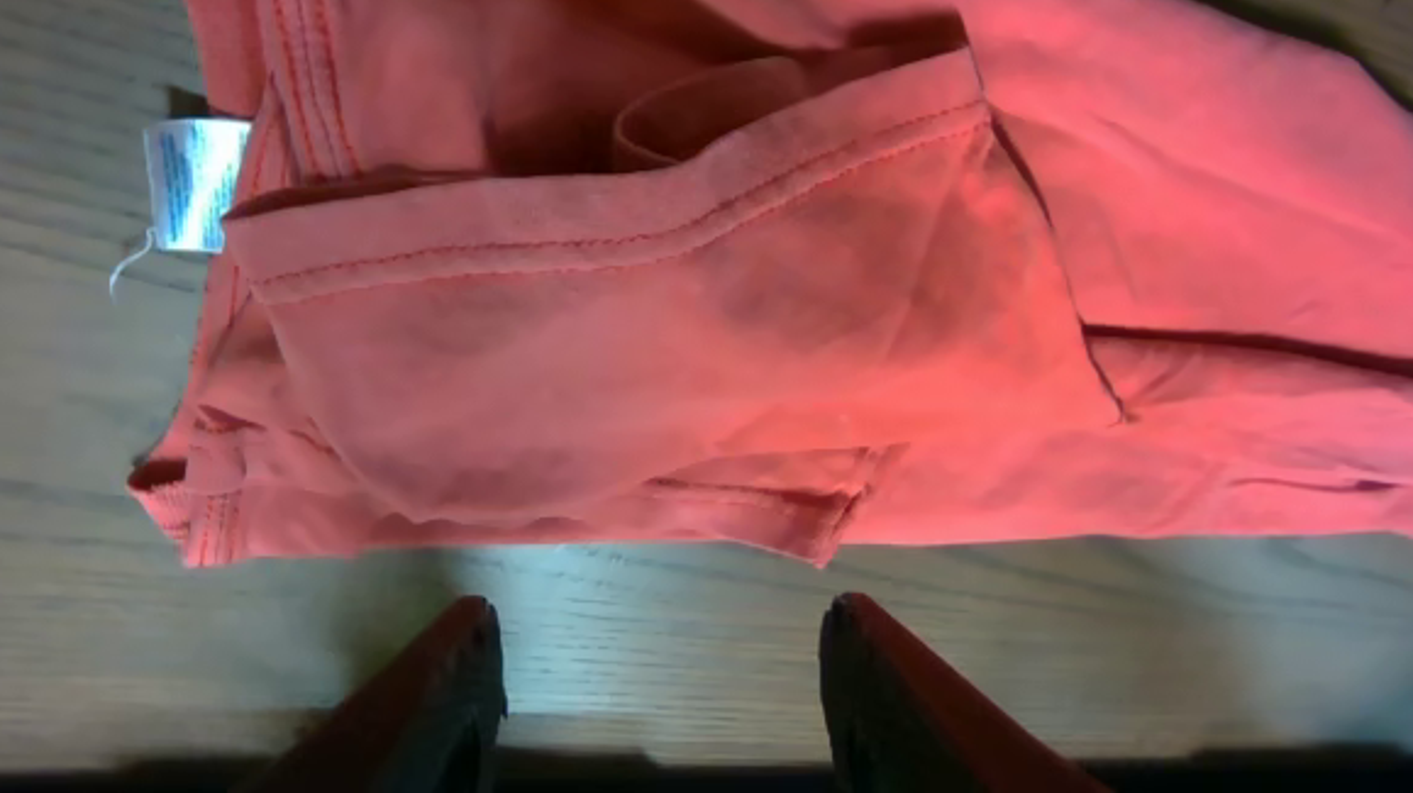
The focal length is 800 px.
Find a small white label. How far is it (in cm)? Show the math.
Pixel: (194, 145)
Edge pixels: (196, 120), (196, 250)
Span in pixels = 250 - 120 = 130 px
True span ~ 3.0 cm
Depth = focal length * true span / span in pixels = 800 * 3.0 / 130 = 18.5 cm
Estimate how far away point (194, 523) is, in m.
0.216
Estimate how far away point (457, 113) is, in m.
0.173
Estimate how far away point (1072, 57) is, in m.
0.196
